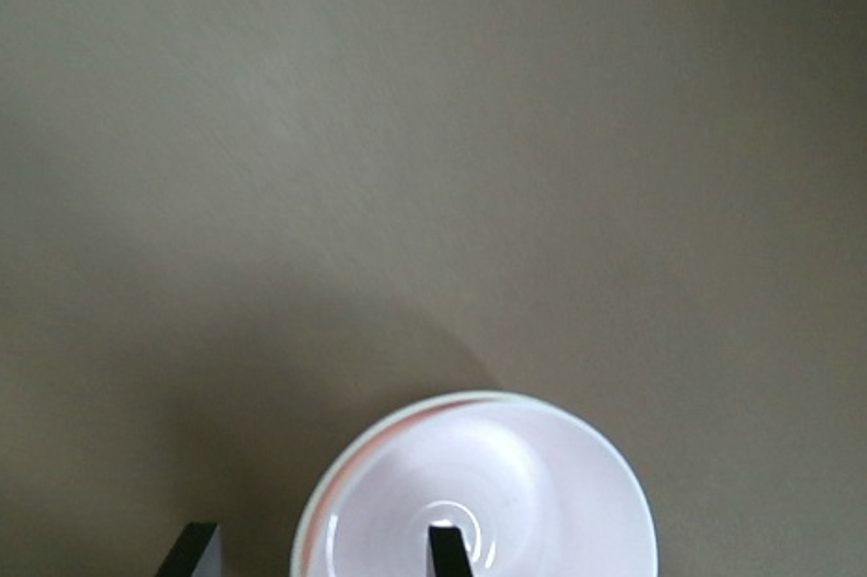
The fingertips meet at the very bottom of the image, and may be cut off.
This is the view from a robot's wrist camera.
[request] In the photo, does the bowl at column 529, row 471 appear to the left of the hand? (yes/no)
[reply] No.
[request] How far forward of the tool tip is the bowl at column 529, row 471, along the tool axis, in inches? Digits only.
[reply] 3.3
